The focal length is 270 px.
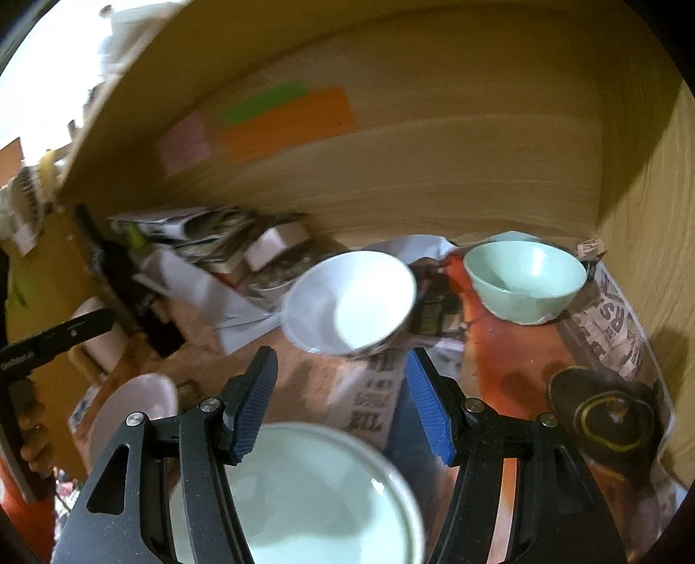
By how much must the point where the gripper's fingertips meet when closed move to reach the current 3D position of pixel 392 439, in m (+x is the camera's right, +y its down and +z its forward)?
(0.045, 0.089, 0.061)

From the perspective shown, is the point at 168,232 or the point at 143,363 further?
the point at 143,363

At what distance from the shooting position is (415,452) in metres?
0.174

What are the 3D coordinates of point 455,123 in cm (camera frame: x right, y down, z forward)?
(13.5, -18.6, 24.4)

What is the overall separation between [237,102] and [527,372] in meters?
0.484

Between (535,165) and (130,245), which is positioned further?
(130,245)

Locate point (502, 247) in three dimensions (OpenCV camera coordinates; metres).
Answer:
(0.208, -0.049, 0.288)

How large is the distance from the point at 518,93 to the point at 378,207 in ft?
0.797

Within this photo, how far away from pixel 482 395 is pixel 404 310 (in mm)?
110

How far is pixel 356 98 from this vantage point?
26.4 cm

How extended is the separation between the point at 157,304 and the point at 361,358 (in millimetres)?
327

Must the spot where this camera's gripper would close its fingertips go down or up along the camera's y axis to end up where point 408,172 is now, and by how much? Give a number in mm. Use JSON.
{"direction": "up", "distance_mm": 178}

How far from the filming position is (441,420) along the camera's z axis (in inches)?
2.76

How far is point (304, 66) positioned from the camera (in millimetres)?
250

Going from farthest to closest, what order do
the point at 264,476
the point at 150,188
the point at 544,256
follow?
the point at 150,188 > the point at 544,256 > the point at 264,476

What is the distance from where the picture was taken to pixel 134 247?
1.141 ft

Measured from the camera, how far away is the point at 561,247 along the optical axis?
0.872ft

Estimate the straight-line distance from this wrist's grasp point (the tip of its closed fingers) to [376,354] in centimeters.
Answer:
15.2

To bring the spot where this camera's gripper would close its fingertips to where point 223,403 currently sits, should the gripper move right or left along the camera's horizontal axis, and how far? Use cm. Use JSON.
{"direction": "left", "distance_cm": 3.7}

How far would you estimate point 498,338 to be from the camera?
23.0 cm

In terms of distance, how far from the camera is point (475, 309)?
270 mm

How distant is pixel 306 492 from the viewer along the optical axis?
16.1 centimetres

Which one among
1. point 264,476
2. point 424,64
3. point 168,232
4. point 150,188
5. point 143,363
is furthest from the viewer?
point 150,188

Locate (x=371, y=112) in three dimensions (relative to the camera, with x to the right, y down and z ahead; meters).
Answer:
(0.042, -0.208, 0.270)

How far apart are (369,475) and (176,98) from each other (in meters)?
0.519

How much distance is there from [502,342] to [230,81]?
18.71 inches
